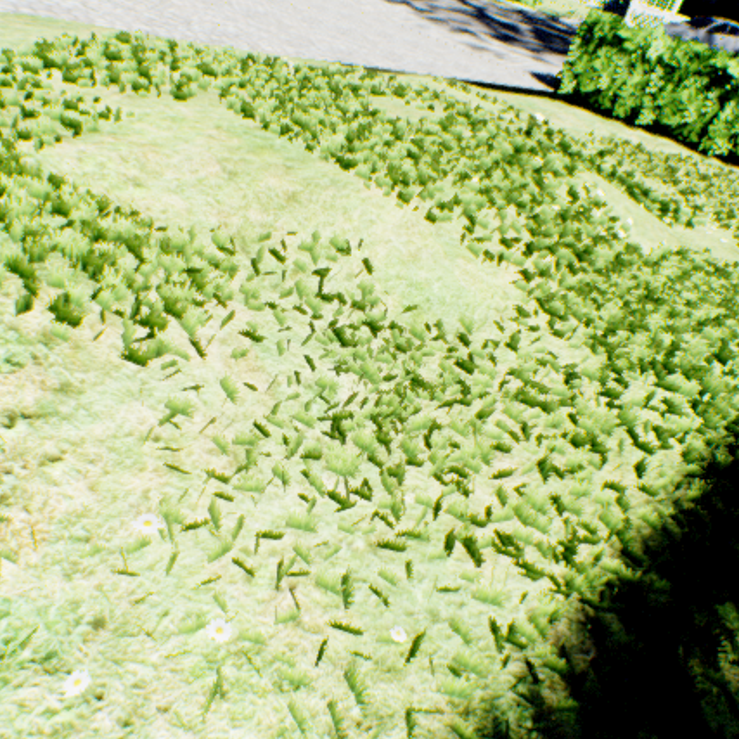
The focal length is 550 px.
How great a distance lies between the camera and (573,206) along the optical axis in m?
4.91

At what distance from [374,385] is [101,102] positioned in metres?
2.75

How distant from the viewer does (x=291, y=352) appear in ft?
8.45

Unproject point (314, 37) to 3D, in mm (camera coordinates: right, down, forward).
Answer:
(-1073, -6263, 10444)

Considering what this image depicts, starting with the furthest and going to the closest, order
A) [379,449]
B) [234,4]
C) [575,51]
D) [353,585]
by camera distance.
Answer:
[575,51]
[234,4]
[379,449]
[353,585]

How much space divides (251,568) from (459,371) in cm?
167

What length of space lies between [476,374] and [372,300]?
0.70m

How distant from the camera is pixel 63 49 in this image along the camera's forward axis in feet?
14.7

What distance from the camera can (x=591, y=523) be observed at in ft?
7.64

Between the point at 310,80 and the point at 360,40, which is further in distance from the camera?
the point at 360,40

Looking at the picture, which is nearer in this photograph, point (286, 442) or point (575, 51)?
point (286, 442)

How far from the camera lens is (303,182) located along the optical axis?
3.44 m

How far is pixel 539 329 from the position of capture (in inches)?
139

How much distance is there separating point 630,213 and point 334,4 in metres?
15.9

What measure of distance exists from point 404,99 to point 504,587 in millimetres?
5752

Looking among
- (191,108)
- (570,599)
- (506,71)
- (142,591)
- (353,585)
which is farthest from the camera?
(506,71)

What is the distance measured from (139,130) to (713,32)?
3399cm

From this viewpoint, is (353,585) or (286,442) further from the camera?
(286,442)

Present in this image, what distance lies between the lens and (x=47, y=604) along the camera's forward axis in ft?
5.17

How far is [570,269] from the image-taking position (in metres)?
4.17

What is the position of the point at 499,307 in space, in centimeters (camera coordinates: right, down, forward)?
(80, -39, 354)

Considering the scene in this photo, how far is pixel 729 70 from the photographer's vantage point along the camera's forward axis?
11822mm

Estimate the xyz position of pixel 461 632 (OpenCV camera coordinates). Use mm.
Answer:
(299, 876, 1867)
